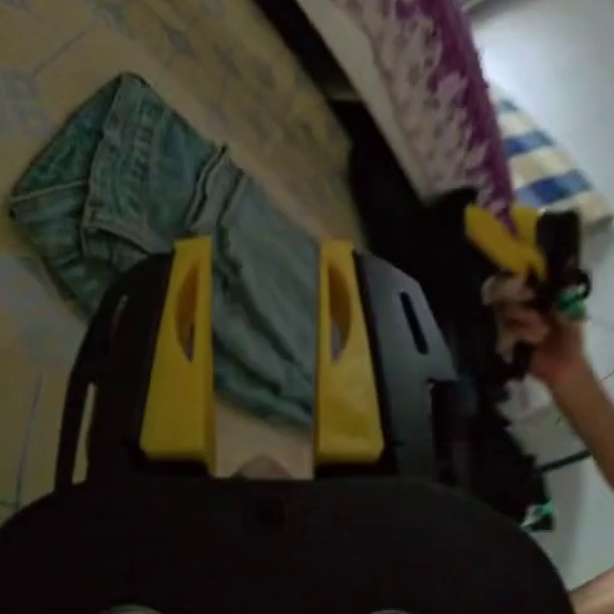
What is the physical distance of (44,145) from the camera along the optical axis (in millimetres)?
259

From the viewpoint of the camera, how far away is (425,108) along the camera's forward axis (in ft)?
3.114

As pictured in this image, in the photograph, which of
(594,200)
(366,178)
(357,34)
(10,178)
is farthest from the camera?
(594,200)

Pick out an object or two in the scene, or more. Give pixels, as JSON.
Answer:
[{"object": "light blue denim shorts", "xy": [160, 216]}]

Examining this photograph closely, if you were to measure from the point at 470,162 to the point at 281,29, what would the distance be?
0.814 m

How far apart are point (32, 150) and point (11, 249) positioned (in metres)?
0.103

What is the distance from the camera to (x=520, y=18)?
221.8 centimetres

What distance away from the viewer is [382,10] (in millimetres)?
680

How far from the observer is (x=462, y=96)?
36.44 inches

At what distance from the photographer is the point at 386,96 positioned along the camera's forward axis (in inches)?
35.26

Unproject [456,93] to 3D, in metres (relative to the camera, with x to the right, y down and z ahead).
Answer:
(0.483, -0.639, 0.917)

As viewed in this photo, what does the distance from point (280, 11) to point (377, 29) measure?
0.858 ft

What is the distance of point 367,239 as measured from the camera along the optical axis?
43.67 inches

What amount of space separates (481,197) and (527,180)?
2.436 feet

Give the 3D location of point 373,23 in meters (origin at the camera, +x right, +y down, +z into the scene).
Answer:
(0.188, -0.710, 0.707)

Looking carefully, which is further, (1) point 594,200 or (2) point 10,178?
(1) point 594,200

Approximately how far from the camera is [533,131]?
72.51 inches

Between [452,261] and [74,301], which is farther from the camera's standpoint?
[452,261]
